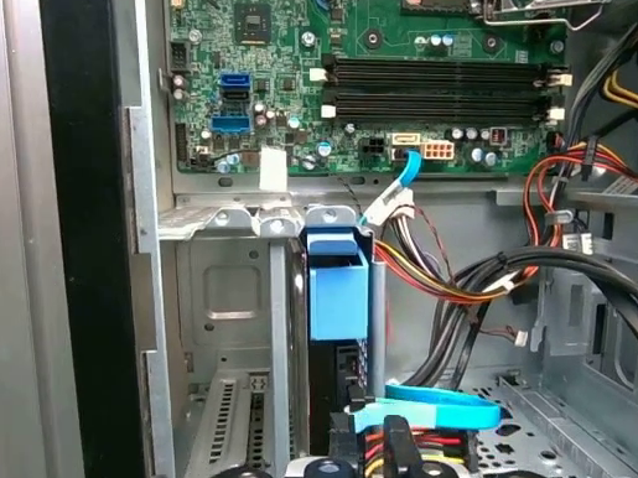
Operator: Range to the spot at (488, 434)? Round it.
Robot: 11 inches
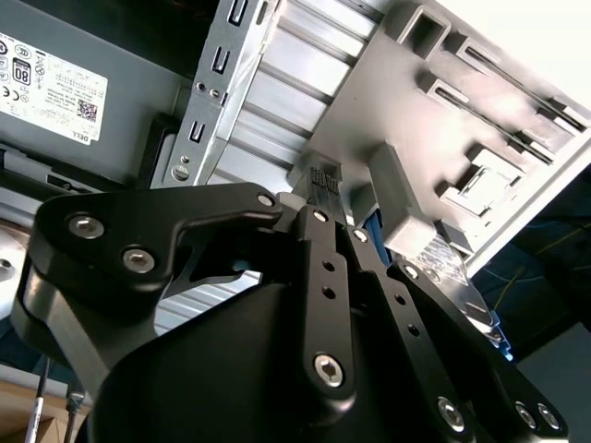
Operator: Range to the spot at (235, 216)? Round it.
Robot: 4 inches
